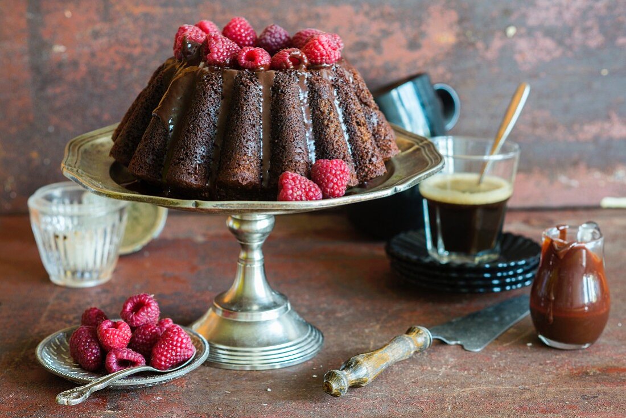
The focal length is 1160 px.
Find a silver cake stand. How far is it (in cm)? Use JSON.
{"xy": [249, 297], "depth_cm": 74.6}
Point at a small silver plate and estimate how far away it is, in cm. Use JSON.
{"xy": [74, 373], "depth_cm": 68.2}
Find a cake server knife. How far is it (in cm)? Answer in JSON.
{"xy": [423, 338], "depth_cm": 72.8}
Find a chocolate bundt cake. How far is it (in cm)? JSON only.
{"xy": [251, 116], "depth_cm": 69.6}
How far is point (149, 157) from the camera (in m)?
0.71
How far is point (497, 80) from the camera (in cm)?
102.3
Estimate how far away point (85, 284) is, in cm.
85.3
